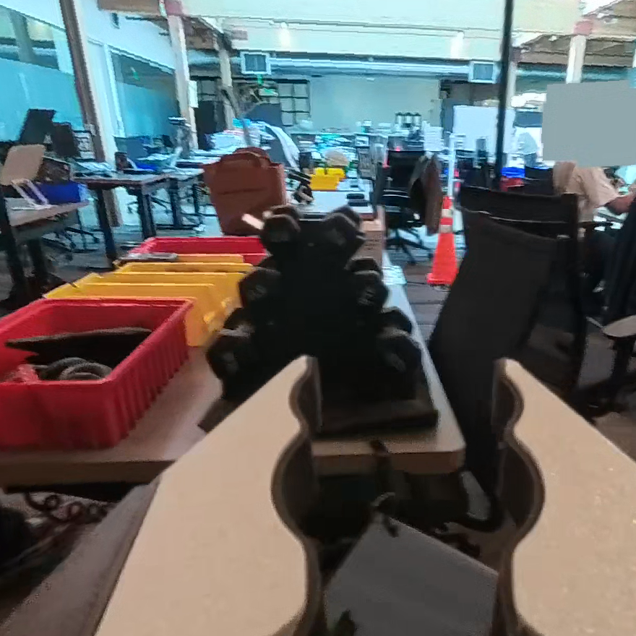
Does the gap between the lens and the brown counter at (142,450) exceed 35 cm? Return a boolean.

true

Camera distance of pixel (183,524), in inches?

3.4 in

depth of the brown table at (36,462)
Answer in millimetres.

804 mm

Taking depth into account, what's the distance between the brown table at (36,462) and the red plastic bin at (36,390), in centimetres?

9.4 cm

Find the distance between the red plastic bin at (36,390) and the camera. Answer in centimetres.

80.1 cm

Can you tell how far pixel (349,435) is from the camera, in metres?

0.828 m

